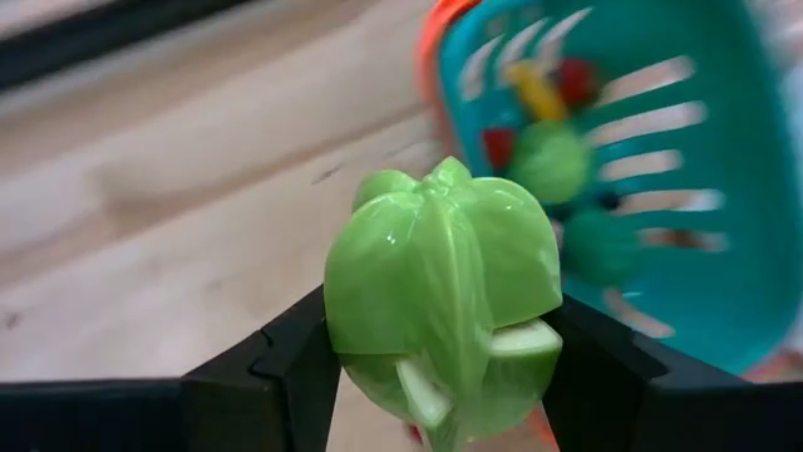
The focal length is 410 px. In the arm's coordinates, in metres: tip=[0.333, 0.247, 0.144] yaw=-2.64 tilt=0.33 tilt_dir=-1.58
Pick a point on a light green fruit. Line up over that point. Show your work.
Light green fruit: pixel (444, 271)
Where the gripper would land: (441, 301)
Offset right in the picture ≈ -0.008 m
Offset up in the picture ≈ 0.014 m
Picture right, in the arm's axes = (cos(yaw), sin(yaw)) = (cos(-2.64), sin(-2.64)) = (-0.877, -0.481)
Picture up, in the arm's axes = (-sin(yaw), cos(yaw)) = (0.481, -0.877)
Move = offset right × picture right + offset up × picture up = -0.008 × (-0.877, -0.481) + 0.014 × (0.481, -0.877) = (0.014, -0.008) m
New position = tip + move = (0.333, 0.247) + (0.014, -0.008) = (0.347, 0.239) m
Length of the move = √(0.014² + (-0.008)²) = 0.016 m
Lined up before moving (within 0.02 m)? 0.016 < 0.02, so yes
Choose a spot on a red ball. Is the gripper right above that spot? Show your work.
Red ball: pixel (579, 82)
Where the gripper would land: (441, 301)
Offset right in the picture ≈ 0.123 m
Offset up in the picture ≈ 0.101 m
Picture right, in the arm's axes = (cos(yaw), sin(yaw)) = (cos(-2.64), sin(-2.64)) = (-0.877, -0.481)
Picture up, in the arm's axes = (-sin(yaw), cos(yaw)) = (0.481, -0.877)
Move = offset right × picture right + offset up × picture up = 0.123 × (-0.877, -0.481) + 0.101 × (0.481, -0.877) = (-0.059, -0.148) m
New position = tip + move = (0.333, 0.247) + (-0.059, -0.148) = (0.274, 0.099) m
Length of the move = √((-0.059)² + (-0.148)²) = 0.159 m
Lined up (within 0.02 m)? 0.159 ≥ 0.02, so no
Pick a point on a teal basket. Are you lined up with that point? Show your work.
Teal basket: pixel (720, 290)
Where the gripper would land: (441, 301)
Offset right in the picture ≈ 0.198 m
Offset up in the picture ≈ -0.026 m (as if seen from straight overhead; perspective puts the point's pixel above the landing spot)
Picture right, in the arm's axes = (cos(yaw), sin(yaw)) = (cos(-2.64), sin(-2.64)) = (-0.877, -0.481)
Picture up, in the arm's axes = (-sin(yaw), cos(yaw)) = (0.481, -0.877)
Move = offset right × picture right + offset up × picture up = 0.198 × (-0.877, -0.481) + (-0.026) × (0.481, -0.877) = (-0.186, -0.072) m
New position = tip + move = (0.333, 0.247) + (-0.186, -0.072) = (0.147, 0.175) m
Length of the move = √((-0.186)² + (-0.072)²) = 0.199 m
Lined up (within 0.02 m)? 0.199 ≥ 0.02, so no
